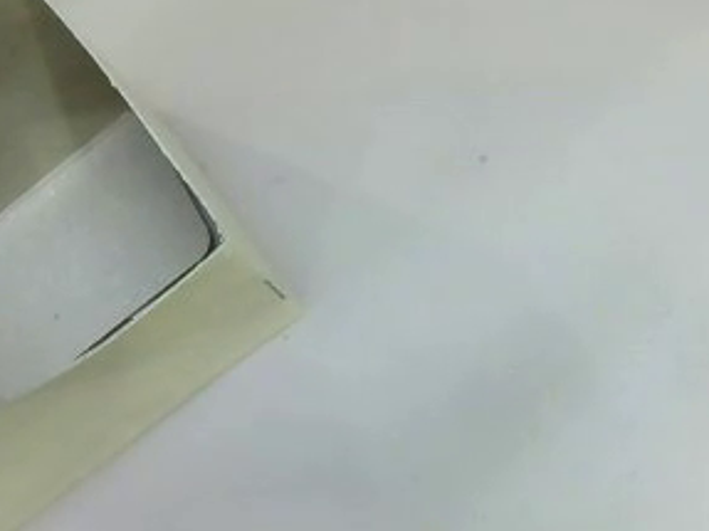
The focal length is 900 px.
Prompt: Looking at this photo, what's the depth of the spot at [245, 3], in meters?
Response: Seen from the camera, the spot at [245, 3] lies at a depth of 0.273 m.

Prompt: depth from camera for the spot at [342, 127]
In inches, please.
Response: The spot at [342, 127] appears at a camera distance of 10.2 in.

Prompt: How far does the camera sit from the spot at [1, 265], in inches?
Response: Relative to the camera, the spot at [1, 265] sits at a depth of 10.4 in.

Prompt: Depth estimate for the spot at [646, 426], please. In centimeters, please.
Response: Along the camera's viewing axis, the spot at [646, 426] is 23.2 cm out.

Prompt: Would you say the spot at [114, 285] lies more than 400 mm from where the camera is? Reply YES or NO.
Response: NO

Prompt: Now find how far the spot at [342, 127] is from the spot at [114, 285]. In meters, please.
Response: The distance separating the spot at [114, 285] and the spot at [342, 127] is roughly 0.081 m.

